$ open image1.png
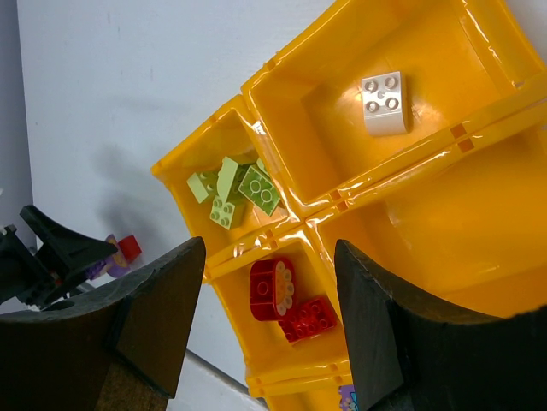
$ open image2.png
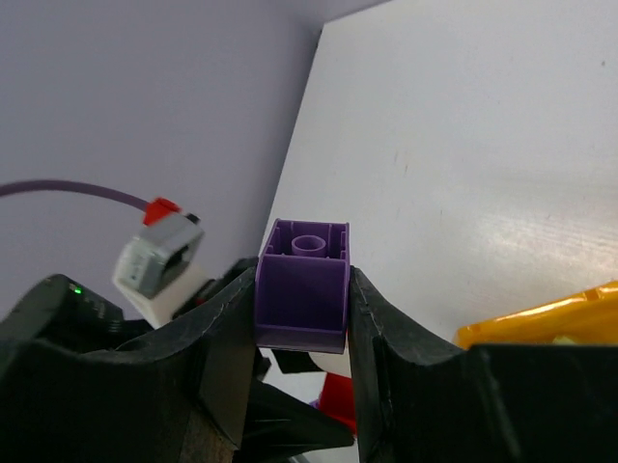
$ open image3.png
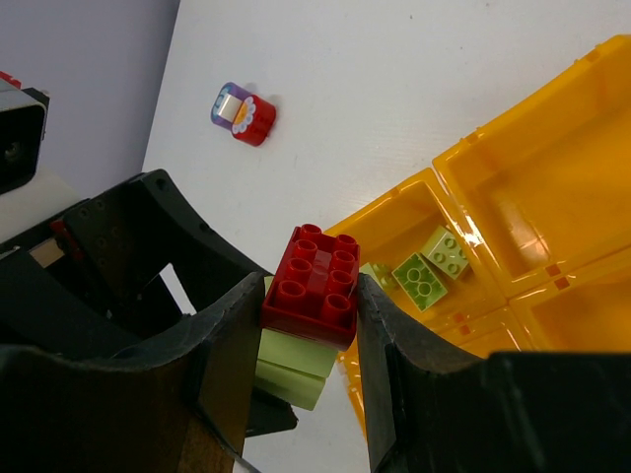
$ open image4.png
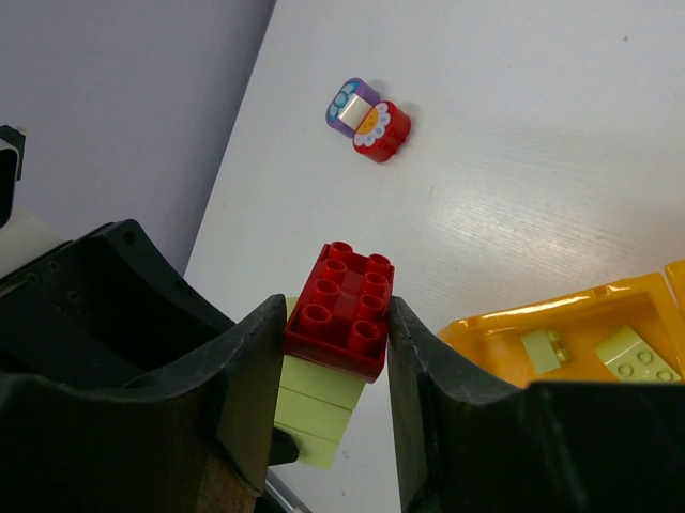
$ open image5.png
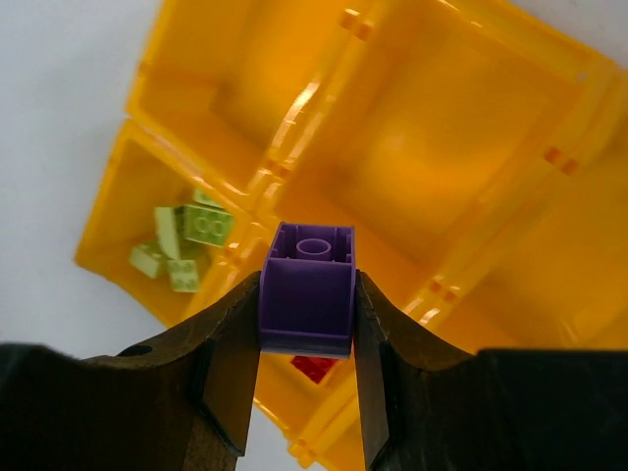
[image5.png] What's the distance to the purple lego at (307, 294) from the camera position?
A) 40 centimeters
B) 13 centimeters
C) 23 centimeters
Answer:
B)
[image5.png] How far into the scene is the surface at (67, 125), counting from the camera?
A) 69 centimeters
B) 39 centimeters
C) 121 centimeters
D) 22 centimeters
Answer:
B)
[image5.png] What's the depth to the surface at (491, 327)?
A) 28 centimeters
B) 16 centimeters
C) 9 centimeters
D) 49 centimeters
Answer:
A)
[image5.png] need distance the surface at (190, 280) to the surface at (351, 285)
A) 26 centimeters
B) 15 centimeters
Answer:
A)
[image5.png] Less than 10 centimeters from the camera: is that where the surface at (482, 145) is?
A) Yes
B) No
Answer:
B)
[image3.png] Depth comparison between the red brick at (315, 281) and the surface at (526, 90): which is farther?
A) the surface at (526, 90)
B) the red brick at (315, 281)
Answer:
A)
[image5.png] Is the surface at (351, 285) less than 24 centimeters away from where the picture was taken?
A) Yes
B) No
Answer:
A)
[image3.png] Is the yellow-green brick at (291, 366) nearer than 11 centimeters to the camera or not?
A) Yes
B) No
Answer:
B)
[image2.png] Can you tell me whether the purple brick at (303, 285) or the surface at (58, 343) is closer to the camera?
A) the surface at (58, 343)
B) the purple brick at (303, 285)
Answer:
B)
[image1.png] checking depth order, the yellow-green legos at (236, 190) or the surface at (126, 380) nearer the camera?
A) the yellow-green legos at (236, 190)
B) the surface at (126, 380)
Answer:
B)
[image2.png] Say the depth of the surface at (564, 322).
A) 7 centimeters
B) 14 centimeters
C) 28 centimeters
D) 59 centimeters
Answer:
C)
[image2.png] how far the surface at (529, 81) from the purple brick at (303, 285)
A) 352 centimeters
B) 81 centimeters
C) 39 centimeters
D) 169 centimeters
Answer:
C)
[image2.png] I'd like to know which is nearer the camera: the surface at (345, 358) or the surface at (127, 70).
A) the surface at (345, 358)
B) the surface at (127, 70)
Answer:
A)
